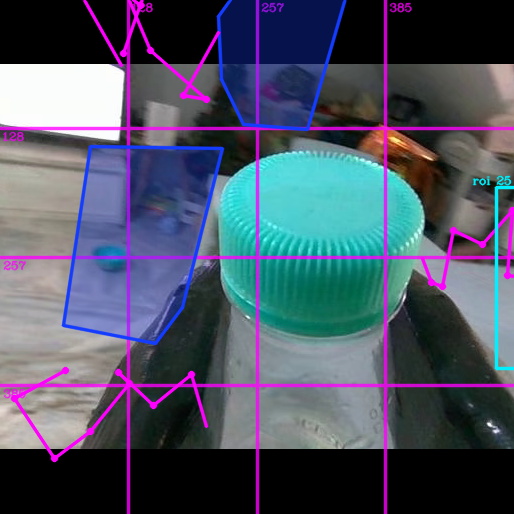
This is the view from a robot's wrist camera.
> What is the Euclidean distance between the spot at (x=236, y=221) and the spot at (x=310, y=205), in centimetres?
1.2 cm.
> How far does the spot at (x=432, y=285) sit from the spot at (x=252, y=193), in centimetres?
3.7 cm.
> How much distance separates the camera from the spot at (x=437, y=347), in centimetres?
6.1 cm.
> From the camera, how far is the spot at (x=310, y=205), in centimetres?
6.5 cm.
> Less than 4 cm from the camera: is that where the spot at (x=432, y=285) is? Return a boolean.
False
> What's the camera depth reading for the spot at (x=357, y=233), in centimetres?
6.0 cm.
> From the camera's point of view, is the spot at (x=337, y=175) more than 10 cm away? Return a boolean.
False
